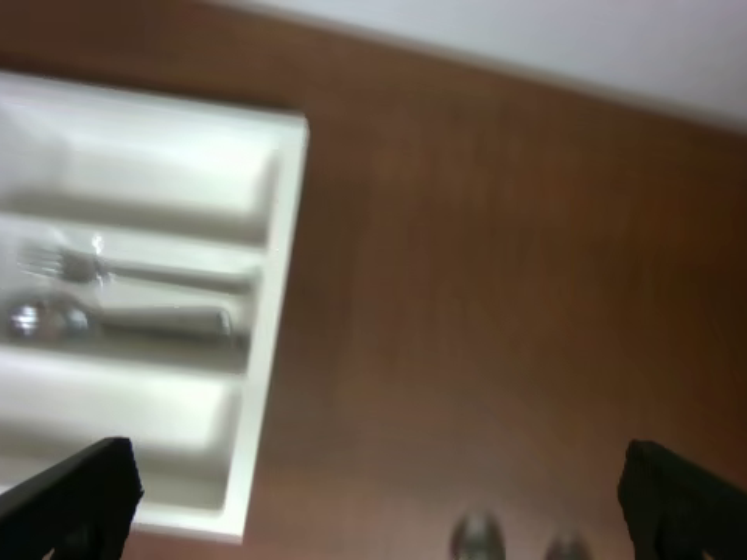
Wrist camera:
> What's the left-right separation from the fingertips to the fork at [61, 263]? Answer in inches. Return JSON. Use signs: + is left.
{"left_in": 10.8}
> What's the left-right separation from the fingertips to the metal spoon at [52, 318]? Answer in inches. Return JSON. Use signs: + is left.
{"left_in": 10.9}
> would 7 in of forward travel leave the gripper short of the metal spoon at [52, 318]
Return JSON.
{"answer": true}
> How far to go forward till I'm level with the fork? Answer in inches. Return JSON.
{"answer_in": 13.0}
